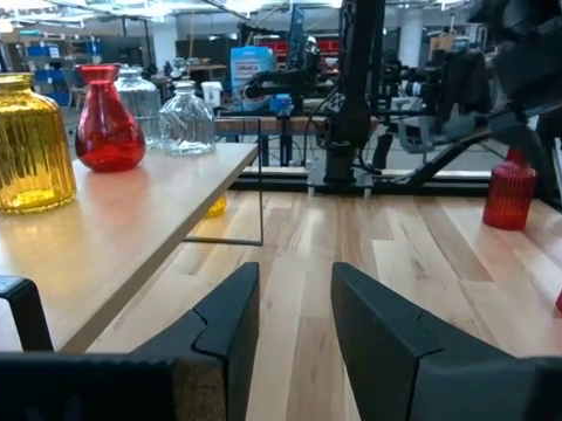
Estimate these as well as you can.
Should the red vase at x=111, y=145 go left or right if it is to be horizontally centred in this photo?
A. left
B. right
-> B
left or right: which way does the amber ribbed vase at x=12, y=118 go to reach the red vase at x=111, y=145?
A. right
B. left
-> A
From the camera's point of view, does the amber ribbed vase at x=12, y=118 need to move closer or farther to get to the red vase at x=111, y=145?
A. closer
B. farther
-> B
